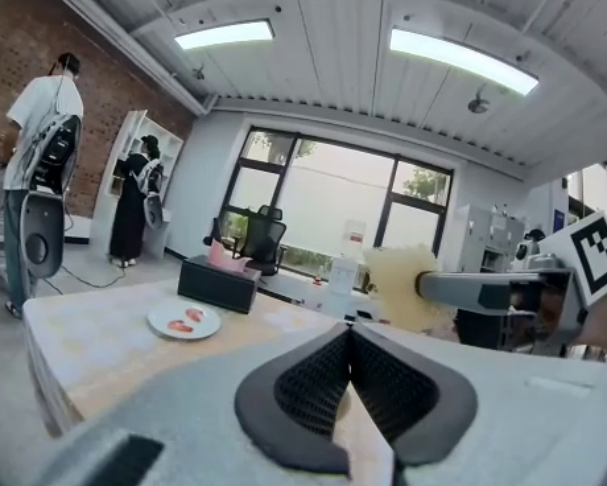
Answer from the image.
[INFO] lens-to-spot at (277, 258) distance: 2.85 m
[INFO] d(the spot at (310, 119), the spot at (215, 192)): 1.95 m
[INFO] more distant of the spot at (215, 192) / the spot at (426, 188): the spot at (215, 192)
